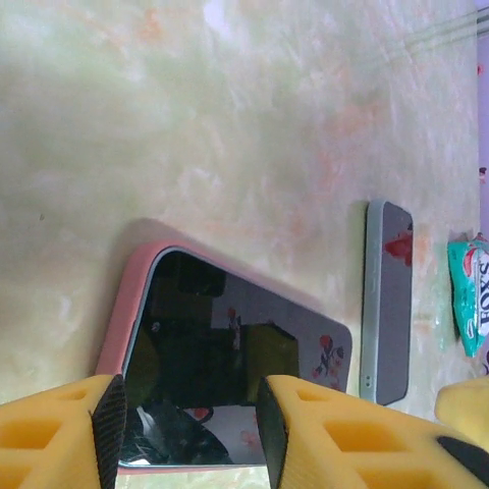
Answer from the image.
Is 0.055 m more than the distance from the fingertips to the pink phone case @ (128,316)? yes
